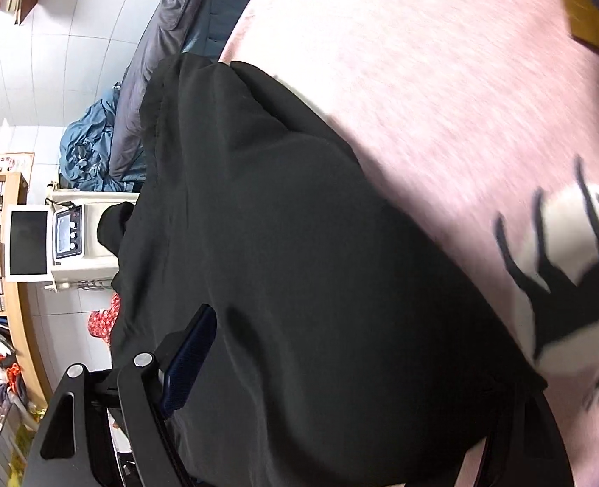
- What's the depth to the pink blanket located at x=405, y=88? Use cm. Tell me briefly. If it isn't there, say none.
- Somewhere near 11.2 centimetres.
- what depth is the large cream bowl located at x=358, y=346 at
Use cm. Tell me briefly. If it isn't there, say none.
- none
